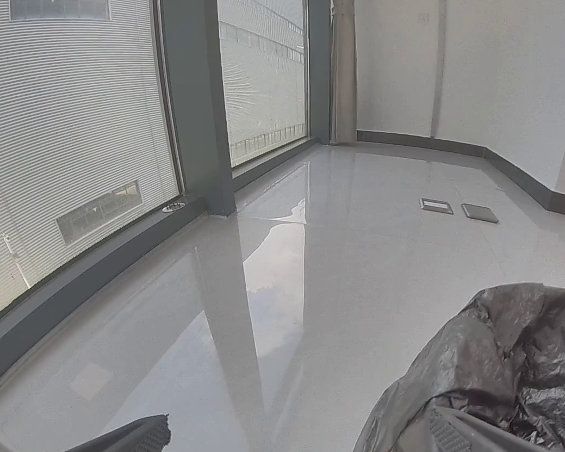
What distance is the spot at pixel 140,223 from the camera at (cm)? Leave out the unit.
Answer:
73.1
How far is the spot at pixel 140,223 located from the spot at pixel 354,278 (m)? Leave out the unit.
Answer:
0.577
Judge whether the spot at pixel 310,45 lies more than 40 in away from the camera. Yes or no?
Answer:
yes
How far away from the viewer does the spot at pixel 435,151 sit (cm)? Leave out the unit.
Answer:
203.5
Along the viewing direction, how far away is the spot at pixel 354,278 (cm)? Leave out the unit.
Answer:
57.2
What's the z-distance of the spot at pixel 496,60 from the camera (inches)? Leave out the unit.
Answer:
64.6
